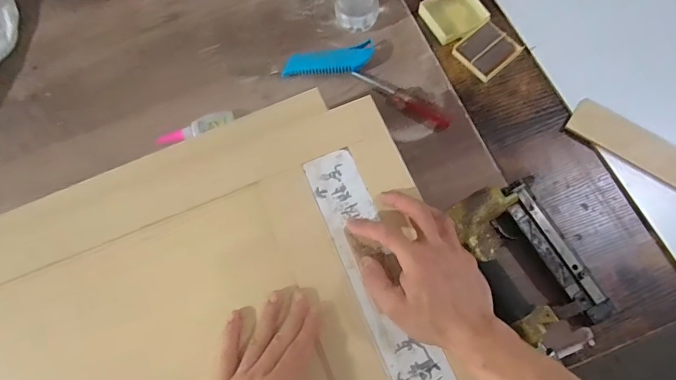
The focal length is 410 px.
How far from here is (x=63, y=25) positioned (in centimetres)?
61.8

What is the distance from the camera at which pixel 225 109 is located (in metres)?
0.56

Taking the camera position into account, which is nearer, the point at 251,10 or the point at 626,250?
the point at 626,250

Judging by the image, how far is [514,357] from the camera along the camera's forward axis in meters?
0.33

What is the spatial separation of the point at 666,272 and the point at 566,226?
125 mm

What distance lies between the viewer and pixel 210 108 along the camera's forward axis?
56.6 centimetres

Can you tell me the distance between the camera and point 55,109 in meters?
0.57

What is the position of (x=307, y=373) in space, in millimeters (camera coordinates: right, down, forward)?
(-29, 174, 385)

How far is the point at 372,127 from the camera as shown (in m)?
0.47

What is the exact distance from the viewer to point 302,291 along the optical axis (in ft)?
1.38

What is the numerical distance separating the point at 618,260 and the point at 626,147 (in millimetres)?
152

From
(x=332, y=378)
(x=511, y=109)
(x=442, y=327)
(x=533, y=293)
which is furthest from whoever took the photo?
(x=511, y=109)

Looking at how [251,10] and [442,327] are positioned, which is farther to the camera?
[251,10]

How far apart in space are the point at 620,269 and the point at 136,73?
26.99 inches

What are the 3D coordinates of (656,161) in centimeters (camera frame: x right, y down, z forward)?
(40.2, -3.6, 51.4)

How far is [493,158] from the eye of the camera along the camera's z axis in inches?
21.13

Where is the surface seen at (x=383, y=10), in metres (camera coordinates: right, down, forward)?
(0.067, -0.262, 0.593)

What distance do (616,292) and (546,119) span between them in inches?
8.96

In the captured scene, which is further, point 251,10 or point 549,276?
point 251,10

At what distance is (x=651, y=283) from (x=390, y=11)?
48.6 cm

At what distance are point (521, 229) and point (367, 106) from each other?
0.760ft

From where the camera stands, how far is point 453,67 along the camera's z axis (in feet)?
1.88

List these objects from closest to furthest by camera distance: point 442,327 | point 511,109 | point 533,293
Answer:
point 442,327
point 533,293
point 511,109
